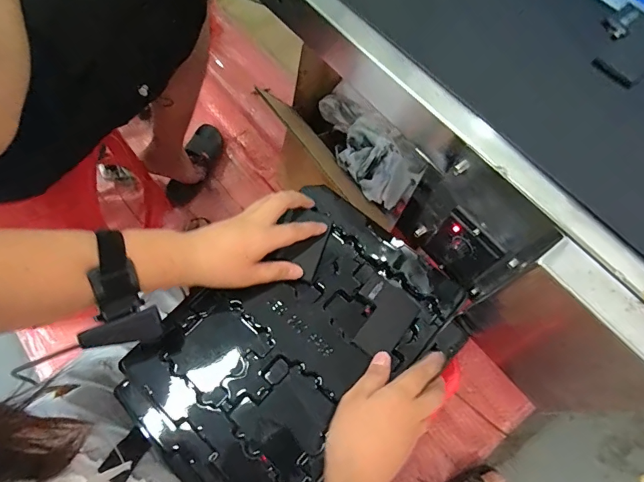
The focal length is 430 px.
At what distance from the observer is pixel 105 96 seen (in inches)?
23.10

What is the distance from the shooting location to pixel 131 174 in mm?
1191

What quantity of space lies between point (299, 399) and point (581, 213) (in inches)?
11.10

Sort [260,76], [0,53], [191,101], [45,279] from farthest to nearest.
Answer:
[260,76] → [191,101] → [0,53] → [45,279]

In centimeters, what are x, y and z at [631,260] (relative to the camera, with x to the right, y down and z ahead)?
(21.8, 1.4, 32.7)

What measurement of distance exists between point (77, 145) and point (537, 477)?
3.905 ft

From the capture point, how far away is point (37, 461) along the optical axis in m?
0.18

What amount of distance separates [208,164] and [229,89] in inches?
9.92

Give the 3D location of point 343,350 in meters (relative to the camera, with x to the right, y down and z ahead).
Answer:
(0.019, 0.109, 0.425)

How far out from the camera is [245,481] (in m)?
0.37

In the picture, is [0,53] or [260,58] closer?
[0,53]

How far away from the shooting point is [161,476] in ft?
1.19

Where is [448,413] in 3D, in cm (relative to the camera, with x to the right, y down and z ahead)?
(28.2, 39.1, 99.3)

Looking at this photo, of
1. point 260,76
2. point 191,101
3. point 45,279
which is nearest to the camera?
point 45,279

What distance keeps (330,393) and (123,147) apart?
0.88m

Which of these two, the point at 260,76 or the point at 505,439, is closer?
the point at 505,439

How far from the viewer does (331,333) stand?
1.416 ft

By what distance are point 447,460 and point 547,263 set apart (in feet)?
2.67

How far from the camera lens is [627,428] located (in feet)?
3.54

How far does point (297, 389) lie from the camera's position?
0.41 meters

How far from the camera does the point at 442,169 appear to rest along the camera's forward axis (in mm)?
400

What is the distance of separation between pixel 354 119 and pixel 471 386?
2.188ft

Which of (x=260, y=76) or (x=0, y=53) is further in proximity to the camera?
(x=260, y=76)
